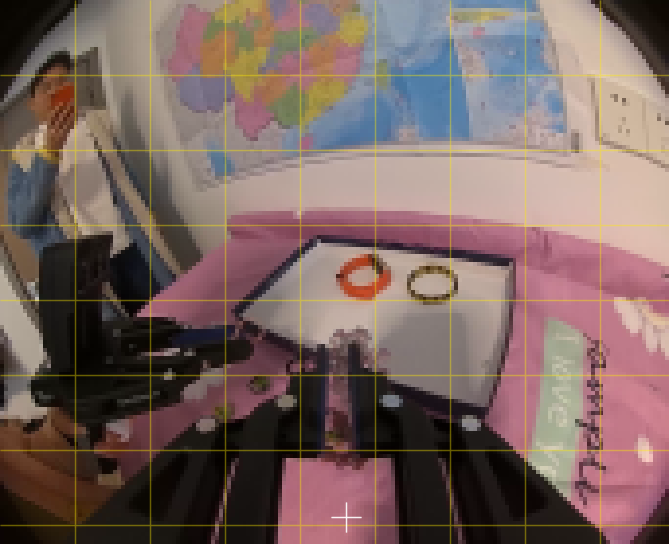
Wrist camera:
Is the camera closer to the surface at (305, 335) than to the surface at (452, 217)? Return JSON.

{"value": true}

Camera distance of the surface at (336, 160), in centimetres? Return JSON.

{"value_cm": 39.1}

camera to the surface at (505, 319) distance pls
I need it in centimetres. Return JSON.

{"value_cm": 21.5}

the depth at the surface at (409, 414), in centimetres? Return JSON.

{"value_cm": 6.8}

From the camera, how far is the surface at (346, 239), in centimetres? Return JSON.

{"value_cm": 37.5}

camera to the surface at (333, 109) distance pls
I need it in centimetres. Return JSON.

{"value_cm": 32.8}

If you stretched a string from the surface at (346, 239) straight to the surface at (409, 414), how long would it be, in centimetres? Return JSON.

{"value_cm": 32.6}

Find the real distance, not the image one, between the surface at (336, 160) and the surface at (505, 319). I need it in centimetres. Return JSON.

{"value_cm": 34.5}

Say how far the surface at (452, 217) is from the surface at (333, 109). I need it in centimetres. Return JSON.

{"value_cm": 24.6}

